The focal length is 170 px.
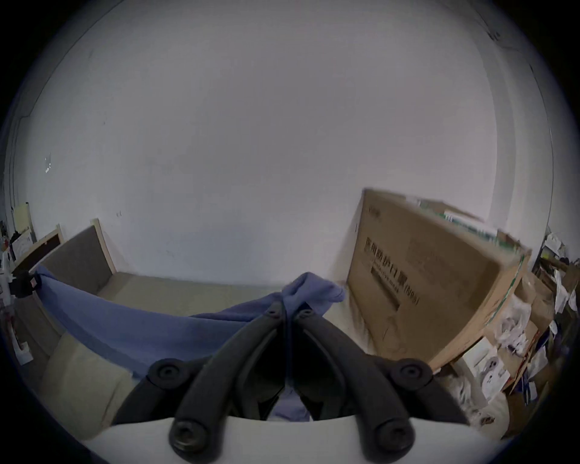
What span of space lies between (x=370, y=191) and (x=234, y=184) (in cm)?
53.8

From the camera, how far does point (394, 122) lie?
1.857 feet

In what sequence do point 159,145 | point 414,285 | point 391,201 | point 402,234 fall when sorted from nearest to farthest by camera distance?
point 414,285
point 402,234
point 391,201
point 159,145

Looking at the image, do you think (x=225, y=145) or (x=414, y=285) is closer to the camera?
(x=414, y=285)

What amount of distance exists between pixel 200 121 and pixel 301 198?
529 millimetres

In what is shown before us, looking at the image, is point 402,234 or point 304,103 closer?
point 402,234

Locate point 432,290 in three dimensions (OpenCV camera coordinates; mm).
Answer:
(326, 134, 287)

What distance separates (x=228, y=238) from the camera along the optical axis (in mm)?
736

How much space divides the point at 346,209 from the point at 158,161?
86.7cm

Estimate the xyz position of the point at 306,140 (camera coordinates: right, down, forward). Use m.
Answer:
(0.065, -0.352, 0.600)

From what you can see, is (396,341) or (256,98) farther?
(256,98)

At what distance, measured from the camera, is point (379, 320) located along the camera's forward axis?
0.485 m

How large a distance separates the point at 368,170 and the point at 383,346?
0.684 m

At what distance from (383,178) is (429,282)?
52.7 centimetres

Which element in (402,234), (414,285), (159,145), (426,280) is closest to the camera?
(426,280)

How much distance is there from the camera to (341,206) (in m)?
0.721

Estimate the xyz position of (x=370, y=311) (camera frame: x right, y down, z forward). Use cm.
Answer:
(30.1, 29.8, 55.2)

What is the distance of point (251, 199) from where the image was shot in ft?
2.223

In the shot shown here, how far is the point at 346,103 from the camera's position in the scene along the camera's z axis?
53.8 centimetres

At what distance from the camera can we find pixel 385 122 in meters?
0.568

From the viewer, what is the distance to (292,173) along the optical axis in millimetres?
649

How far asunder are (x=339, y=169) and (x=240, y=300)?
70.9 cm

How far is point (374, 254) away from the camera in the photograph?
567mm
